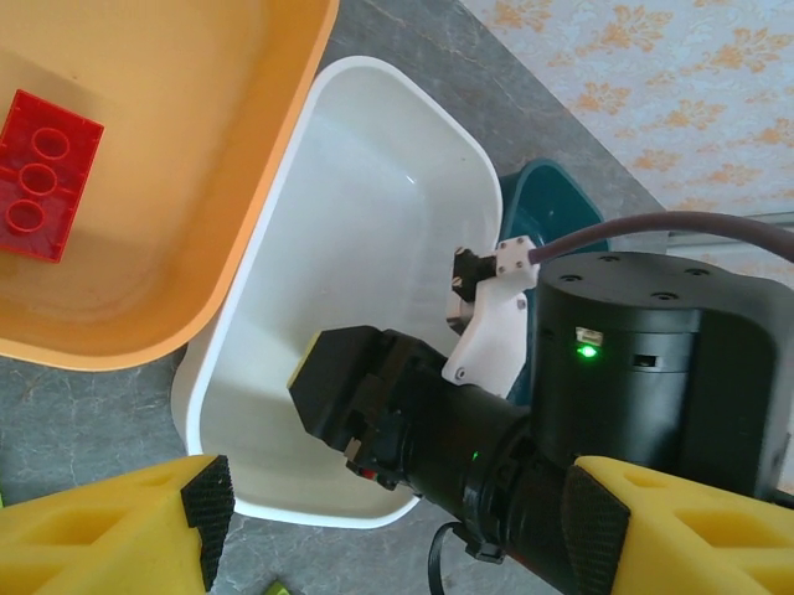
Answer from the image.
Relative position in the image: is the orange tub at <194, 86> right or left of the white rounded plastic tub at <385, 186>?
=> left
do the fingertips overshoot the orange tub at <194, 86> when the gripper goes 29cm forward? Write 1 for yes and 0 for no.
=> 1
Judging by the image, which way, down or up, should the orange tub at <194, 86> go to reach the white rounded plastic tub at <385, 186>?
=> down
